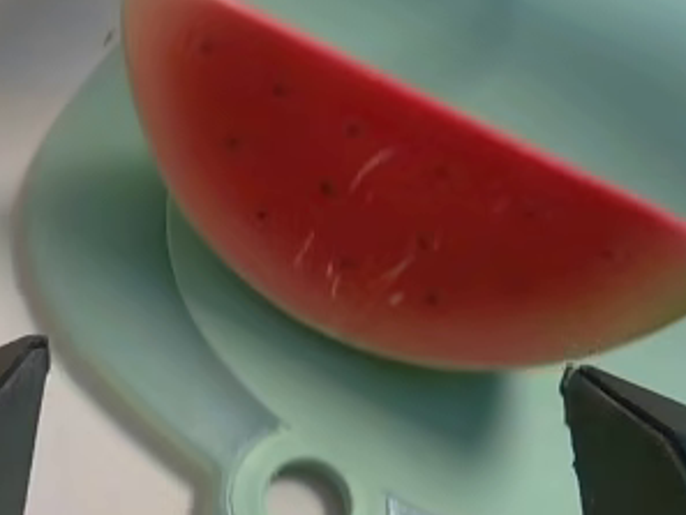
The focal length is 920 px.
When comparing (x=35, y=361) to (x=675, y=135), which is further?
(x=675, y=135)

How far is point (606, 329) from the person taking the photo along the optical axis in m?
0.170

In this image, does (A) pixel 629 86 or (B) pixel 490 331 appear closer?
(B) pixel 490 331

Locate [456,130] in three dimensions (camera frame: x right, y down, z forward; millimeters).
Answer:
(19, -21, 162)

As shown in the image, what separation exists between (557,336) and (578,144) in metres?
0.095

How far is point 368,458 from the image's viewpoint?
7.31 inches

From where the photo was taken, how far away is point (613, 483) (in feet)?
0.375

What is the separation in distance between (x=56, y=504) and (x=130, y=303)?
0.046 metres

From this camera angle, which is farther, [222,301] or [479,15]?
[479,15]

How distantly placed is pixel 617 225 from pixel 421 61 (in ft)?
0.372

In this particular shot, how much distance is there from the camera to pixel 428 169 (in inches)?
6.54

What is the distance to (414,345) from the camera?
0.184 metres

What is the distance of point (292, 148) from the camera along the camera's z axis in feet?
0.565

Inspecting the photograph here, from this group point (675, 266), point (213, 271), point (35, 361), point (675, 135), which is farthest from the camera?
point (675, 135)

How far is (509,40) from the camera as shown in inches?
10.72

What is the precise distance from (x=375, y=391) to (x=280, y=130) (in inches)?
2.35

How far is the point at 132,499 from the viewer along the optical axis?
175 millimetres

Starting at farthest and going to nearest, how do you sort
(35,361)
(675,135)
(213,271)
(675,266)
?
1. (675,135)
2. (213,271)
3. (675,266)
4. (35,361)

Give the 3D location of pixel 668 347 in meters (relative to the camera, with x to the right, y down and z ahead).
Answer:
(0.074, 0.021, 0.218)

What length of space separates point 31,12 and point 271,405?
130mm

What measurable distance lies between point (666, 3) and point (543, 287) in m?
0.159

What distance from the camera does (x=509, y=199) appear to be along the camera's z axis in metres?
0.164

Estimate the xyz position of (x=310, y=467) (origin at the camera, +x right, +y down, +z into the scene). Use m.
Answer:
(-0.007, 0.043, 0.183)
